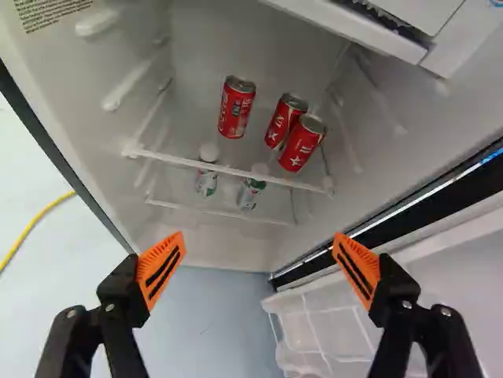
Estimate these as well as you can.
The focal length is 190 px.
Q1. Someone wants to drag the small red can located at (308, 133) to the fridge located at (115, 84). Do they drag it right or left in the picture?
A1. left

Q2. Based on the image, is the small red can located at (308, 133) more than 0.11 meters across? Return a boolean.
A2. false

